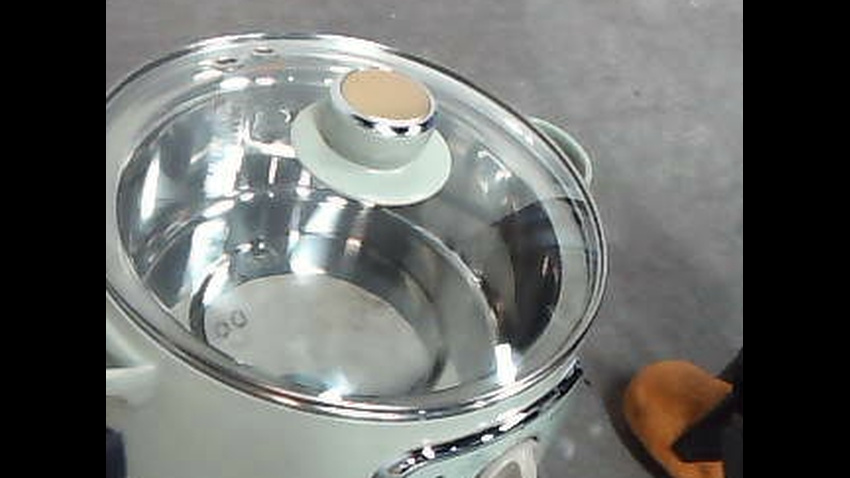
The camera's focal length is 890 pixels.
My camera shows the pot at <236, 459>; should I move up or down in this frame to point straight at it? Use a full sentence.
Per the wrist feed, pointing the jaws at the pot at <236, 459> needs a move down.

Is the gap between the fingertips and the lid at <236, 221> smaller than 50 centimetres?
Yes.

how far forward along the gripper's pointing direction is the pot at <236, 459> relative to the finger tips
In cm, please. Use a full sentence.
The remaining forward travel before the fingers are even with the pot at <236, 459> is 18.4 centimetres.

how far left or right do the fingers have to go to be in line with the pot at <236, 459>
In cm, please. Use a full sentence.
The left/right displacement of the pot at <236, 459> relative to the tool tip is 7.3 centimetres left.

